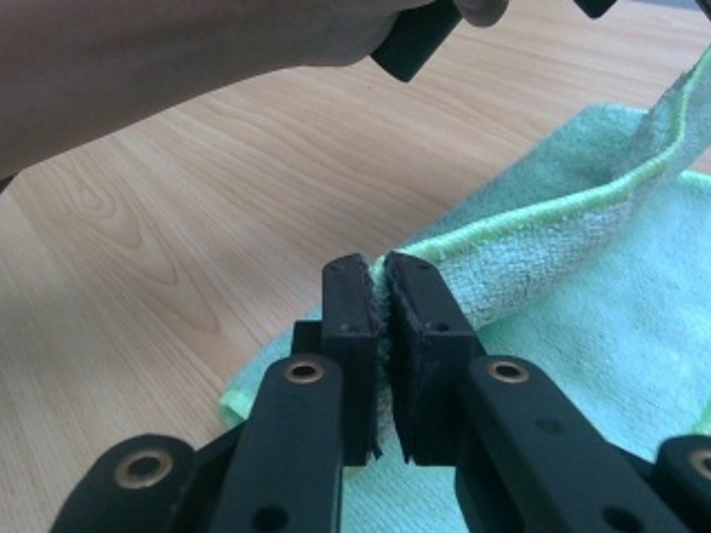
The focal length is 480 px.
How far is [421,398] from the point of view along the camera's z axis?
0.077 m

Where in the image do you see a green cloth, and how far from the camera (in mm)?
[632,289], 206 mm

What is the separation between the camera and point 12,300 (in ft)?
0.730

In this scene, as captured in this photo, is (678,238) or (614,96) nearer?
(678,238)

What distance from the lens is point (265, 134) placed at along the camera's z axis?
32.3cm

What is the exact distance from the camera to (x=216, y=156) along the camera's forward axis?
307mm

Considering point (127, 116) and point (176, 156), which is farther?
point (176, 156)

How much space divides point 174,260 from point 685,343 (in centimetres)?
22.2

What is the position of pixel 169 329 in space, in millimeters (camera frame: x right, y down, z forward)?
(-80, 27, 205)

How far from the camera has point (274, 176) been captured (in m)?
0.285

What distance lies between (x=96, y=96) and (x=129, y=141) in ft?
0.709

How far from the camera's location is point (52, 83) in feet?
0.415

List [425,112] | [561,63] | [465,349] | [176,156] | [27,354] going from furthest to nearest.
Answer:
[561,63] > [425,112] > [176,156] > [27,354] > [465,349]

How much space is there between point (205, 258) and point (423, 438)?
0.182 meters

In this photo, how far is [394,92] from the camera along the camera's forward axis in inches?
14.05

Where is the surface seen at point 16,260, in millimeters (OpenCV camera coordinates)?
(-177, -3, 243)

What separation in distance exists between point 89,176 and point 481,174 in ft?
0.792

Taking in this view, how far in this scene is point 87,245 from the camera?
0.250m

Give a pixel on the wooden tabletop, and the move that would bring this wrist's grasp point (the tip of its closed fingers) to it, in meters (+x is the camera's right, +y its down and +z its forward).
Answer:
[165, 223], offset (-0.108, -0.030, 0.147)
